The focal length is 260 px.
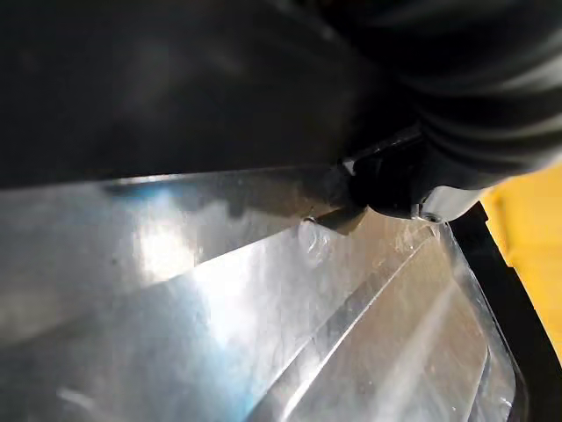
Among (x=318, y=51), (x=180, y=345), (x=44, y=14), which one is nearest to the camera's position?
(x=44, y=14)

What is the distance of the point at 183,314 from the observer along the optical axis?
76 mm

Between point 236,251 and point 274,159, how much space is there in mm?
36

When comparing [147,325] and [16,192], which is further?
[147,325]

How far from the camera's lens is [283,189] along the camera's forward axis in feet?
0.334

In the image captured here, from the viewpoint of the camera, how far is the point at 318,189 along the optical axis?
11.0cm

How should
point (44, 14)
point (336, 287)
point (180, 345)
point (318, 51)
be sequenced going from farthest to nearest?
point (336, 287), point (180, 345), point (318, 51), point (44, 14)

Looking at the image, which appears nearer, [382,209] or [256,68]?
[256,68]

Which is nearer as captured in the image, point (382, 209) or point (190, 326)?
point (190, 326)

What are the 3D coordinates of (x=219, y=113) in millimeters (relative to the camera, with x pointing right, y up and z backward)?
(-16, 24, -61)

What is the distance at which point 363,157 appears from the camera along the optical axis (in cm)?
11.7

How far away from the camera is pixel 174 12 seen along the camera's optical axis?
4.1cm

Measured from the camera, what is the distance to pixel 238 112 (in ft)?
0.221

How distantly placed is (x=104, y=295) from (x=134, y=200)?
0.021 metres

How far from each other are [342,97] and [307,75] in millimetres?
16

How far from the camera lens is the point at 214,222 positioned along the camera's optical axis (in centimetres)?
8.3

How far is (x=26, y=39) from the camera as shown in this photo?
0.030m

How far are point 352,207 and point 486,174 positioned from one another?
0.183 ft

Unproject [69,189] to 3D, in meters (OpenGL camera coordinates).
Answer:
(-0.044, 0.006, -0.053)

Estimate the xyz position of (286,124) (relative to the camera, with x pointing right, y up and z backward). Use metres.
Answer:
(-0.001, 0.030, -0.084)

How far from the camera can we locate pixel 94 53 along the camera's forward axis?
0.035 m

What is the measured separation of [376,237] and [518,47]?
0.315ft

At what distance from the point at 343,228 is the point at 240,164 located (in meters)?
0.051
